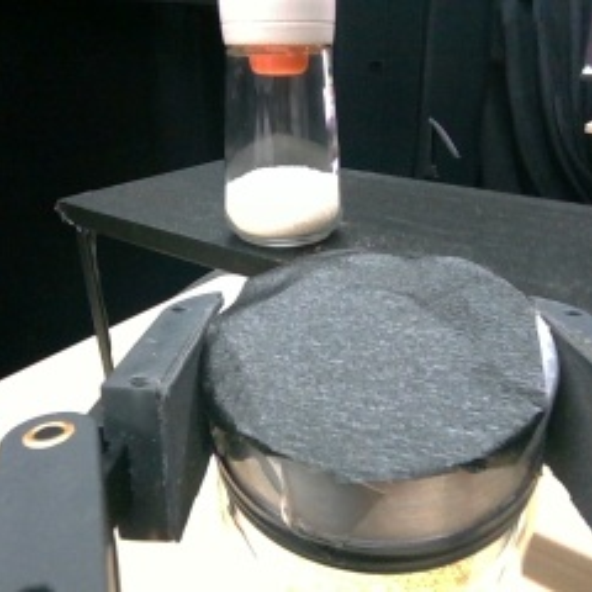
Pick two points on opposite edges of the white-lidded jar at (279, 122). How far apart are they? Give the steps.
True size: about 5.5 cm
Opposite edges: (225, 124), (334, 121)
Size in pixels = sqrt((334 - 225)^2 + (124 - 121)^2) = 109 px
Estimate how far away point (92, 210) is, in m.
0.36
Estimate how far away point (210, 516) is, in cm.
39.7
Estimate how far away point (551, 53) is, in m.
1.99
